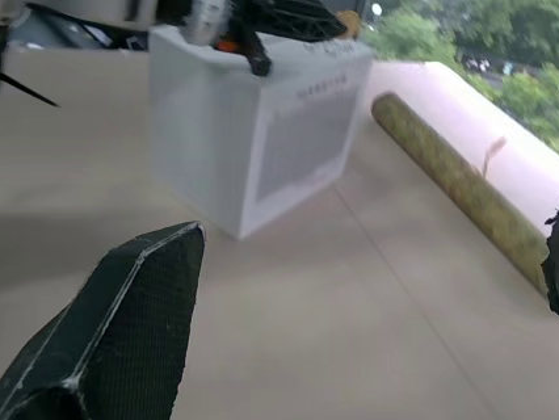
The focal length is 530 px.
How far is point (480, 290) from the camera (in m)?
0.460
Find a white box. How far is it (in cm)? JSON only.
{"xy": [246, 143], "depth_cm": 38.8}
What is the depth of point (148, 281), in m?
0.076
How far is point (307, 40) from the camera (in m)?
0.367
